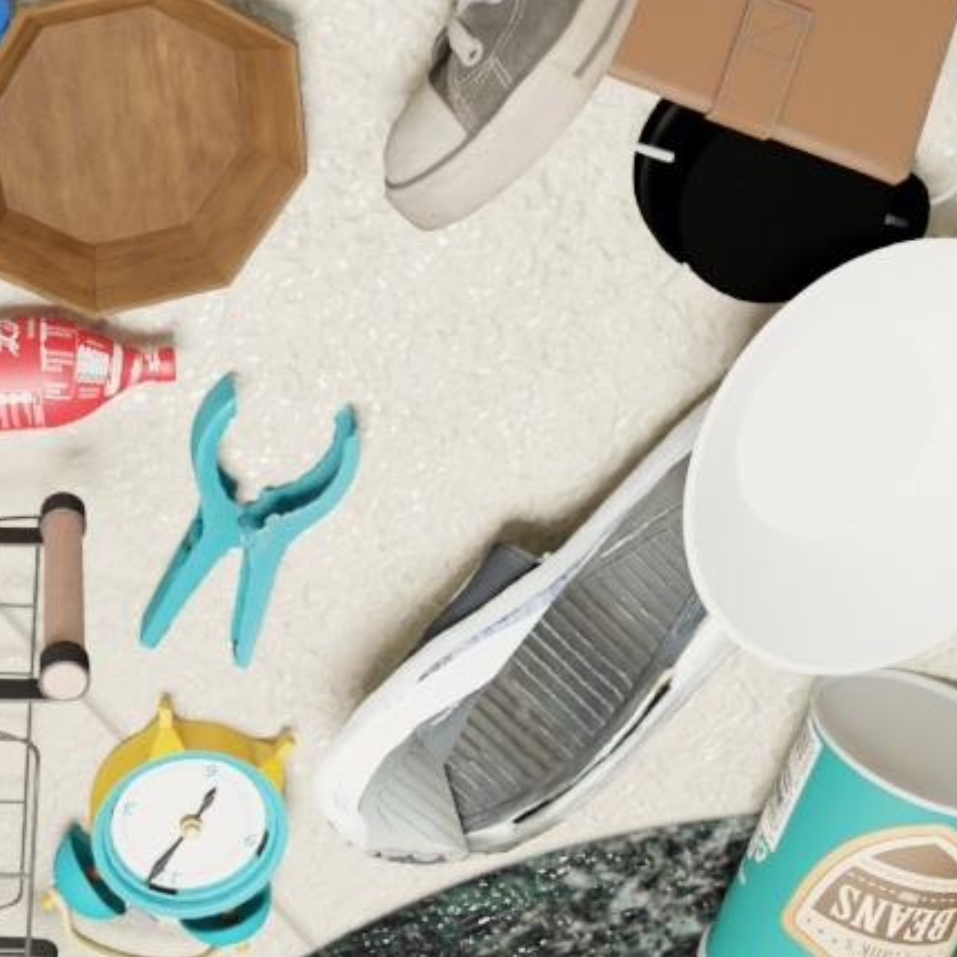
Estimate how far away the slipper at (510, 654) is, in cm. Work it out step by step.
Opposite edges: (709, 407), (315, 804)
True size across the view ≈ 22.6 cm
Size in the image = √((709 - 315)² + (804 - 407)²) = 559 px
Focal length ≈ 2040 px
Distance from the camera = focal length × true size / size in the image = 2040 × 22.6 / 559 = 82.5 cm
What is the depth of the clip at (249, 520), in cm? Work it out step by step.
Opposite edges: (227, 373), (156, 644)
True size across the view ≈ 11.2 cm
Size in the image = √((227 - 156)² + (644 - 373)²) = 280 px
Distance from the camera = focal length × true size / size in the image = 2040 × 11.2 / 280 = 81.6 cm
